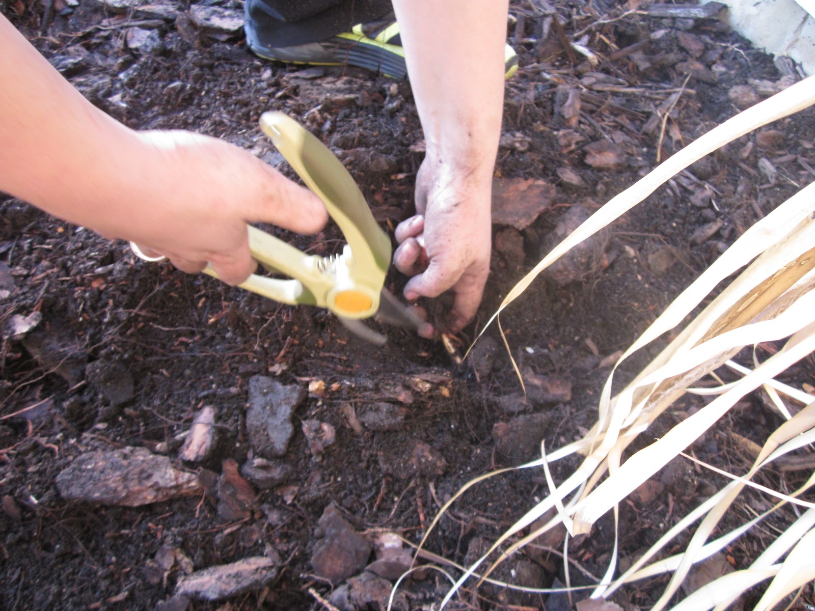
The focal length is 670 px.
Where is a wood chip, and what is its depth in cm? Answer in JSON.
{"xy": [227, 579], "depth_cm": 40.6}
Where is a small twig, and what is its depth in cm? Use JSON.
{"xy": [668, 115], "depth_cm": 66.3}
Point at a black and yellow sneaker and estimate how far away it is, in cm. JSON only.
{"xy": [353, 50], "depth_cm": 67.9}
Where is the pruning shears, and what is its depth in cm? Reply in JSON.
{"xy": [327, 273], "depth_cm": 46.3}
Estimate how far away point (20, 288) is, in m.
0.500
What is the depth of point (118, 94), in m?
0.619
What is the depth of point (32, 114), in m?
0.313
